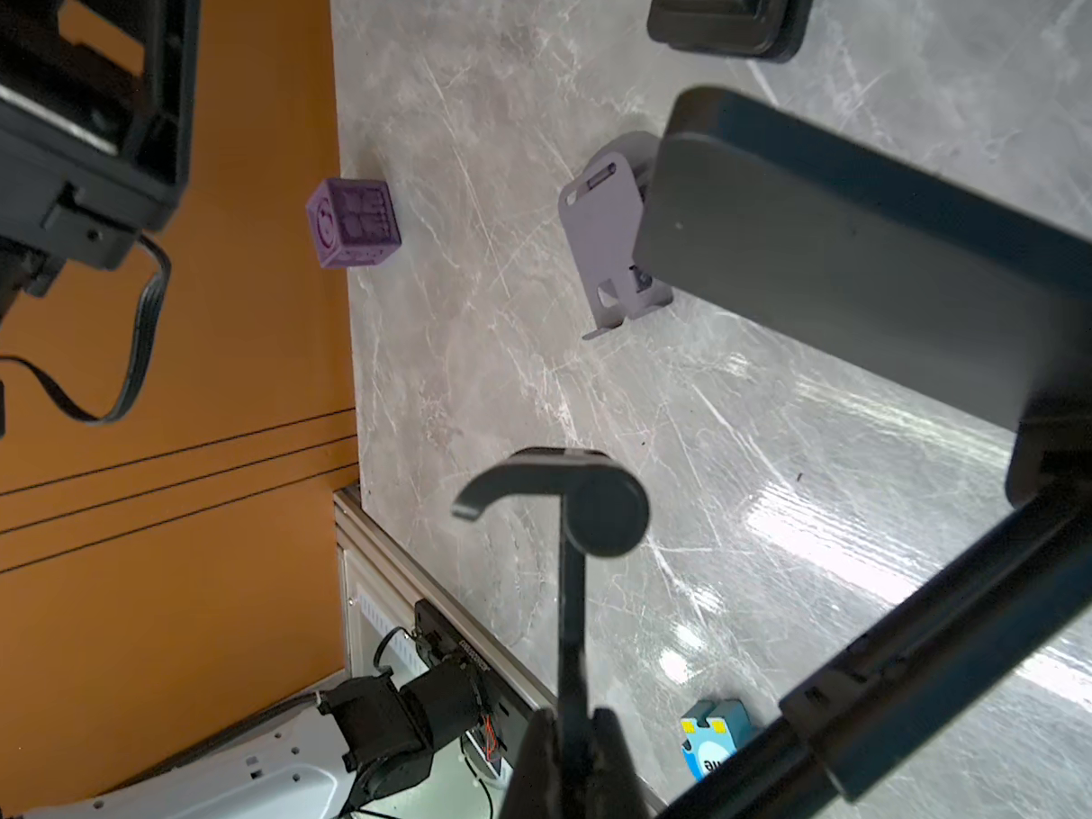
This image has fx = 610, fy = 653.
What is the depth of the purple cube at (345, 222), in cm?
51.6
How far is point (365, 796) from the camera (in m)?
0.477
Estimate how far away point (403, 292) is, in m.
0.556
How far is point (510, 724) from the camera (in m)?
0.539
